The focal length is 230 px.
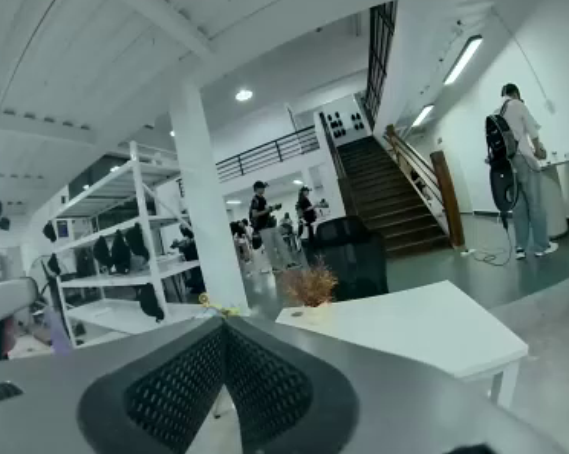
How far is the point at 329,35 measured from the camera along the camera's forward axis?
16.286 ft

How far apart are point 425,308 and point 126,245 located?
1696 millimetres

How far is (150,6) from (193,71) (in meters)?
0.731

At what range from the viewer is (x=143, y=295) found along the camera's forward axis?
129.6 centimetres

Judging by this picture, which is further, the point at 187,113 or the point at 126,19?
the point at 187,113

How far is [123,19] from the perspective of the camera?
0.968 metres

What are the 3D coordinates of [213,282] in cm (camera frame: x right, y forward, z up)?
(-53.9, 172.9, -43.9)

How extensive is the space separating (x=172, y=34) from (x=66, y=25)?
0.778 meters

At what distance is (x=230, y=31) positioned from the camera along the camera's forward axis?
4.848ft

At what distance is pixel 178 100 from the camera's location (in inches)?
65.49

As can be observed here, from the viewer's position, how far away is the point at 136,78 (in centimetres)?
159.9

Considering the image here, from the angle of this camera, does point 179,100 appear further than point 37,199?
No

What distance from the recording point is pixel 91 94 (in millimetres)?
1494

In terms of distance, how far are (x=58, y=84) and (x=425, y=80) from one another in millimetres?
4985

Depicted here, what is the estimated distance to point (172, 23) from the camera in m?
1.082

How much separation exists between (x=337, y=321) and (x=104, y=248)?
1.657m

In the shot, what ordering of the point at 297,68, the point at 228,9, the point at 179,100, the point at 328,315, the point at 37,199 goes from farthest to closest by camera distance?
the point at 297,68
the point at 37,199
the point at 179,100
the point at 228,9
the point at 328,315

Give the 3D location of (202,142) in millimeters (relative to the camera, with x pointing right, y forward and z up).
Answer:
(-670, 1765, 706)

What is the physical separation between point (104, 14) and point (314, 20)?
1.531 metres

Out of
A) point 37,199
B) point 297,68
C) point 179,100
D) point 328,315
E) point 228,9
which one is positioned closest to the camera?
point 328,315

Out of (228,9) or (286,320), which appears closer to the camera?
(286,320)

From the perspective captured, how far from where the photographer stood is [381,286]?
55.69 inches

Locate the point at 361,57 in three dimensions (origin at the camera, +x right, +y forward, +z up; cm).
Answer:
(232.8, 543.3, 451.5)
